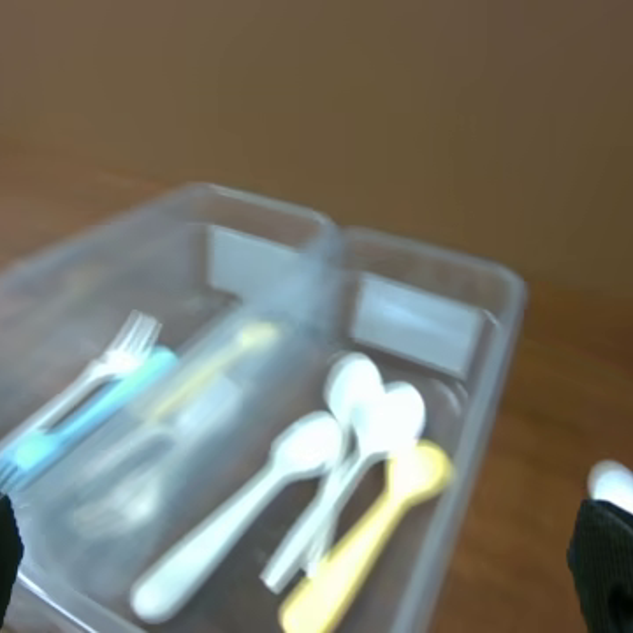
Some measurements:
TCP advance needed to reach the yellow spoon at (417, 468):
20.2 centimeters
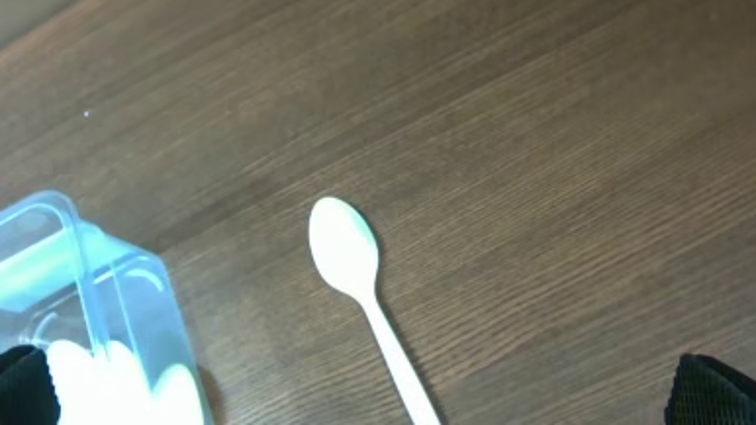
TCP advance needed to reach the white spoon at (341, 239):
24.3 centimeters
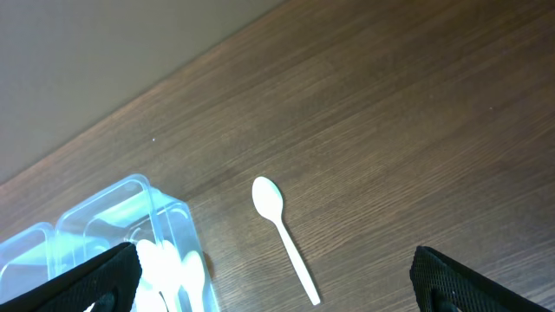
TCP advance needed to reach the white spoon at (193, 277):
18.3 centimeters
